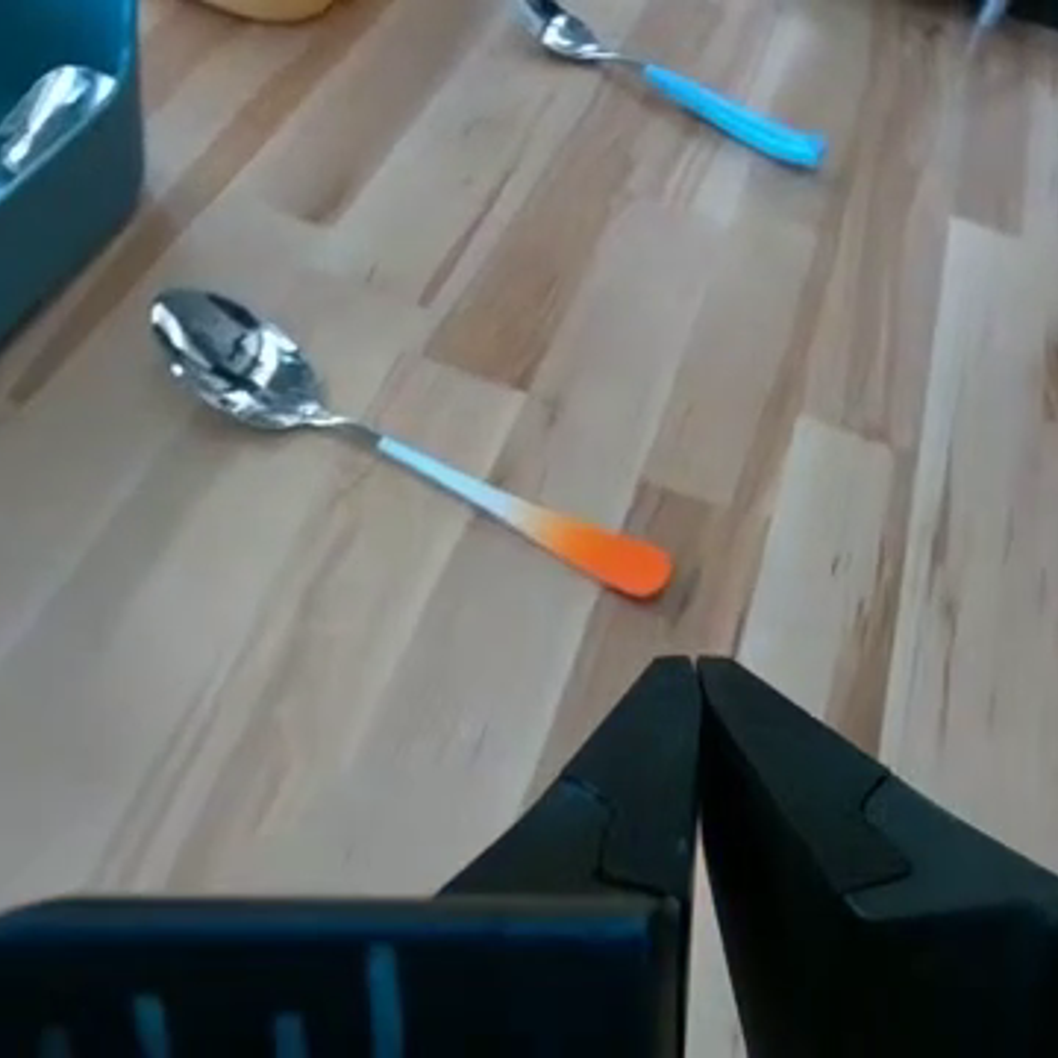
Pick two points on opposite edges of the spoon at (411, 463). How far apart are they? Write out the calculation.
True size ~ 16.6 cm
Opposite edges: (150, 312), (644, 598)
Apparent size = sqrt((644 - 150)**2 + (598 - 312)**2) = 571 px
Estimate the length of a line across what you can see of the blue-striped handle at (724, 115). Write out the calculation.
True size ~ 8.4 cm
Opposite edges: (650, 84), (820, 156)
Apparent size = sqrt((820 - 650)**2 + (156 - 84)**2) = 185 px
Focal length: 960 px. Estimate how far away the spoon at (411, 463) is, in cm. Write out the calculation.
Depth = focal length * true size / apparent size = 960 * 16.6 / 571 = 27.9 cm
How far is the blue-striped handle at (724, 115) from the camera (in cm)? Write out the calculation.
Depth = focal length * true size / apparent size = 960 * 8.4 / 185 = 43.6 cm
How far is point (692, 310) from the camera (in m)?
0.35
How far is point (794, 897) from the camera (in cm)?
6.8
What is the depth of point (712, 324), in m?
0.35
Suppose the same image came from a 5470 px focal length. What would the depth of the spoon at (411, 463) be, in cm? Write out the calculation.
Depth = focal length * true size / apparent size = 5470 * 16.6 / 571 = 159.0 cm
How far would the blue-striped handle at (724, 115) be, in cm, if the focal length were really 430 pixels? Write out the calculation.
Depth = focal length * true size / apparent size = 430 * 8.4 / 185 = 19.5 cm
